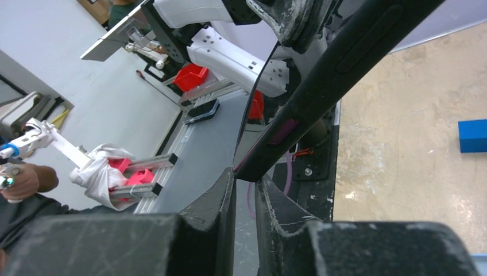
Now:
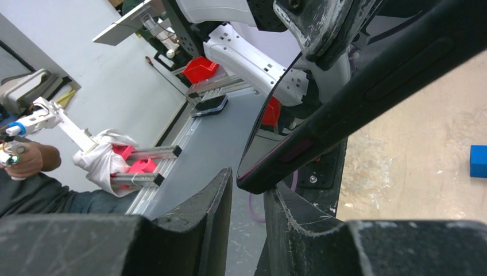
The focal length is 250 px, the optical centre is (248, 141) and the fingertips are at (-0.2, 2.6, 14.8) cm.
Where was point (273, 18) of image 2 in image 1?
[246, 10]
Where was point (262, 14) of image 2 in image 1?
[235, 7]
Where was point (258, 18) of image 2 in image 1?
[232, 12]
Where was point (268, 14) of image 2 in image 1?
[241, 6]
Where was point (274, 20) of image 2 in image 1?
[248, 12]
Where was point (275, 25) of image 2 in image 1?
[249, 16]
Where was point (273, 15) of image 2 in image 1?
[246, 7]
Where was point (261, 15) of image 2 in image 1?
[234, 8]
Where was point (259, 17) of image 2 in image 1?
[232, 10]
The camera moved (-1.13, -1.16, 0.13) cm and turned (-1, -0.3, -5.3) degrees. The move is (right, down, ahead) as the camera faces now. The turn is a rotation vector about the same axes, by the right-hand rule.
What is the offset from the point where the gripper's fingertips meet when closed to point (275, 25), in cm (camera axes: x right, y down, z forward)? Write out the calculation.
Same point in image 1: (249, 16)
Lens distortion: small, but the point shifts too little to triangulate reliably
Depth by eye ~ 28.1 cm
Right of the camera ~ 3.1 cm
Down from the camera ~ -13.2 cm
From the fingertips = (right, down, depth) - fingertips = (3.1, -13.2, 28.1) - (-0.2, 2.6, 14.8) = (3.3, -15.8, 13.3) cm
Between the fingers? no
